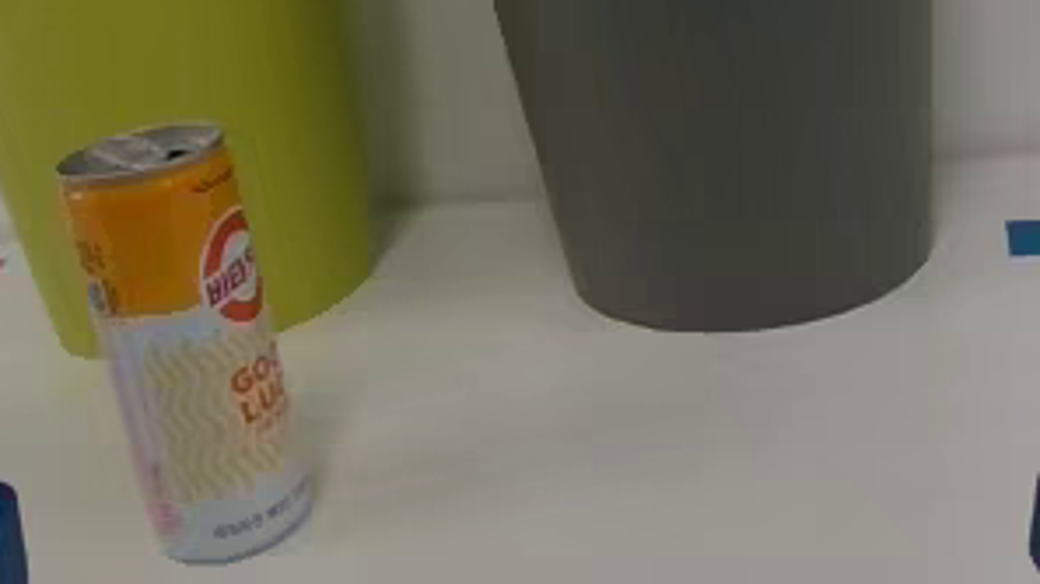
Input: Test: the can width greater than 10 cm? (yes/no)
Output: No
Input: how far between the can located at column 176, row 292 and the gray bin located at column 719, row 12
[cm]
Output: 21.0
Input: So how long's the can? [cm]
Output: 13.9
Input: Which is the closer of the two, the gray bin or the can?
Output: can
